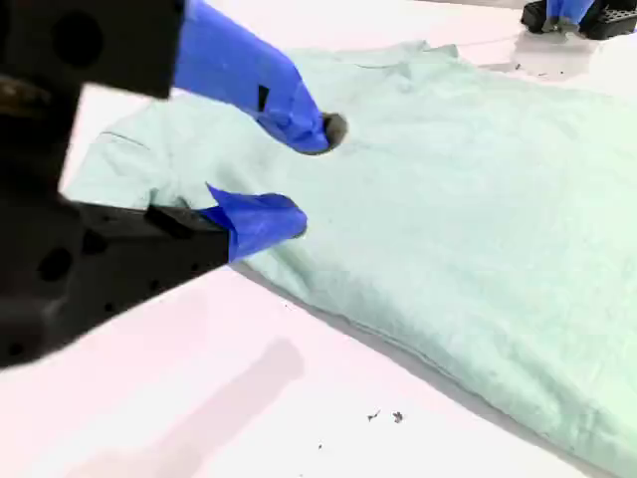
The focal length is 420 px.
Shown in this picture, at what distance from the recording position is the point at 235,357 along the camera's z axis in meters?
0.136

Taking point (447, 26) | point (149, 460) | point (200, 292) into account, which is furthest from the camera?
point (447, 26)

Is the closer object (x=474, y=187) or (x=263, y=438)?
(x=263, y=438)

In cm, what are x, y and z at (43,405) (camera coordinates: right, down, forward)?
(-8.5, 5.5, 12.6)

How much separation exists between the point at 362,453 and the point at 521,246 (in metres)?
0.104

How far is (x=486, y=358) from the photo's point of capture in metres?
0.130

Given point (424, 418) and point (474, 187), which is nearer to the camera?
point (424, 418)

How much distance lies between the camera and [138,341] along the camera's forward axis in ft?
0.466

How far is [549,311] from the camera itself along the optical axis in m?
0.145

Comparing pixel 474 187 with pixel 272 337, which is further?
pixel 474 187

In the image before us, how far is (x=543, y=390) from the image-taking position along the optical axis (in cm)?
12.2

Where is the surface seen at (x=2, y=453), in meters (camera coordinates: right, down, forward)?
(-0.089, 0.065, 0.115)

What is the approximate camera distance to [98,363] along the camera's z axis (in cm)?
13.6

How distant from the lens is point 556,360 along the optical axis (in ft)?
0.423

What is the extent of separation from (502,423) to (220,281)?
4.16 inches

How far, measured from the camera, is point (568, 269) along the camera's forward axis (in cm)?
16.0

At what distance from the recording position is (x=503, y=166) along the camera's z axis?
0.213m

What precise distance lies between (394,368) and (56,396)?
0.099 m

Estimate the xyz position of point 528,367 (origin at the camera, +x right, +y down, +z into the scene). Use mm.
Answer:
(54, 44, 127)

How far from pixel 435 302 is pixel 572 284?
50mm

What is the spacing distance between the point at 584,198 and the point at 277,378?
15.6 cm

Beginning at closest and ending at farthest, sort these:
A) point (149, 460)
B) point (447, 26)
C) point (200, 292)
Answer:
1. point (149, 460)
2. point (200, 292)
3. point (447, 26)

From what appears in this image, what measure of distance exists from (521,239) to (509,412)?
0.260 feet
